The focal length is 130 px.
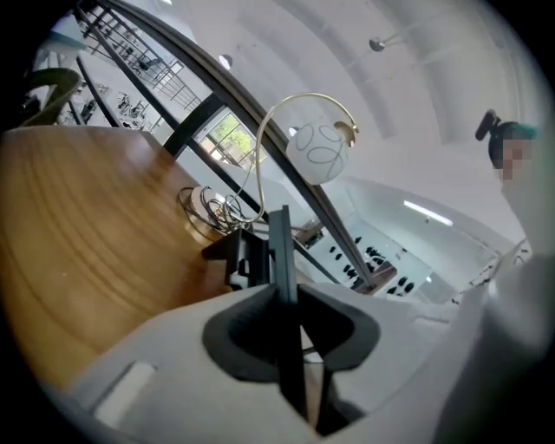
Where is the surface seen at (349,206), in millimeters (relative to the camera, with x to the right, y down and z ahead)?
(2108, -445, 3817)

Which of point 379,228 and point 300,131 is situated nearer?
point 300,131

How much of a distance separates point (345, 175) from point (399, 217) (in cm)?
200.2

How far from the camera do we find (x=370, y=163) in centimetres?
234.6

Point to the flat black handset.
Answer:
(282, 251)

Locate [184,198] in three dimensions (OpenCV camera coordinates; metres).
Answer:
(-0.199, -0.047, 0.229)

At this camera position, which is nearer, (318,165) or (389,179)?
(318,165)

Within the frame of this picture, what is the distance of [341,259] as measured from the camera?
3.682m

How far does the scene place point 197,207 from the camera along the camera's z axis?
0.717 ft

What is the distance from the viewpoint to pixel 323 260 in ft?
13.447

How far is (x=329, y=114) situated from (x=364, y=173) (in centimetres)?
246.1

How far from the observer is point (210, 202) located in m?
0.261

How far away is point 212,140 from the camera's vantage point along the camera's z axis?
4.971 meters

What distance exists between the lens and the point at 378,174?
2002 mm

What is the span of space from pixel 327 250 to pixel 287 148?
4.412m

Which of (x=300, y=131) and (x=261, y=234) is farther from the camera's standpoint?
(x=261, y=234)

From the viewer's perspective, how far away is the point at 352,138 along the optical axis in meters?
0.254

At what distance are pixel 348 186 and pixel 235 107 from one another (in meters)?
3.786
